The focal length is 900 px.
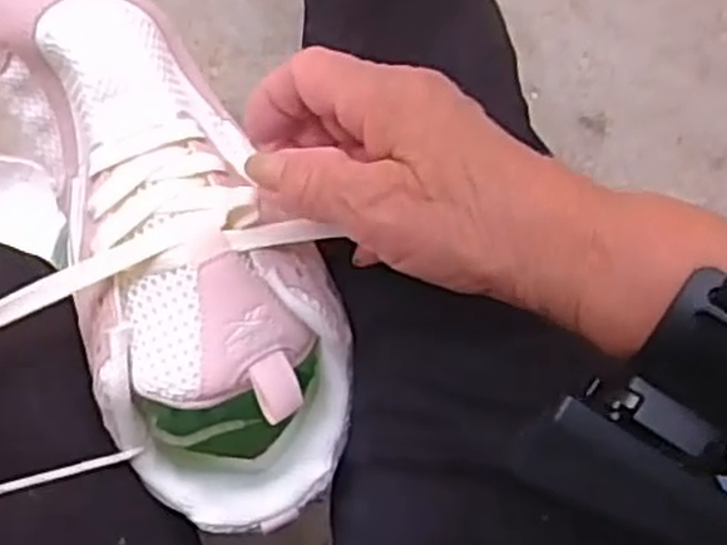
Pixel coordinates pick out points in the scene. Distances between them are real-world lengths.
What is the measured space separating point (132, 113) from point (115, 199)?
0.033 metres

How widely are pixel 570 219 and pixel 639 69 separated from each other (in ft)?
1.637

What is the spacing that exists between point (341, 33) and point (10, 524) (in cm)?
28.4

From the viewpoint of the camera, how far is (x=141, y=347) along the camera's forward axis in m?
0.310

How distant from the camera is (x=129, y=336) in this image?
1.014 feet

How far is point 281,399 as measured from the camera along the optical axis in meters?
0.319

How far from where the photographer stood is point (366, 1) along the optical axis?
1.535 ft

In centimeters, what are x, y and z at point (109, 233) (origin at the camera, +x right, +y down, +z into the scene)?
(-9.1, -1.4, 31.4)

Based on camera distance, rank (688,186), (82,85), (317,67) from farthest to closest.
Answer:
(688,186) → (82,85) → (317,67)

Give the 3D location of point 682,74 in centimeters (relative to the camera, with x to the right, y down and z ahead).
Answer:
(24.1, -15.1, 70.6)

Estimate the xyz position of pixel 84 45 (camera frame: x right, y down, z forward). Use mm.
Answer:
(-102, -83, 321)

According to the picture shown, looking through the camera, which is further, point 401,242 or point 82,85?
point 82,85

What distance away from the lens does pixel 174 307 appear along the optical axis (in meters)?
0.312

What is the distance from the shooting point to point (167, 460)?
34.9 centimetres

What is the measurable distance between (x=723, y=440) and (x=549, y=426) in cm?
4.6

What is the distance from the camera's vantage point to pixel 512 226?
0.254 meters

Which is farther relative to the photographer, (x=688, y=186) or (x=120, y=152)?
(x=688, y=186)

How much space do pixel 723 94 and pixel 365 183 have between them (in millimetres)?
531

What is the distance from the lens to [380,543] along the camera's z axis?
34.5cm

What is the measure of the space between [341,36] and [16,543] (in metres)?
0.286

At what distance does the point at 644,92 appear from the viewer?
70.4 centimetres

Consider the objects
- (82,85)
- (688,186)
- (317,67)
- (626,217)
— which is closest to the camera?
(626,217)

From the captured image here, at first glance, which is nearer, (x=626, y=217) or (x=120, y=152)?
(x=626, y=217)
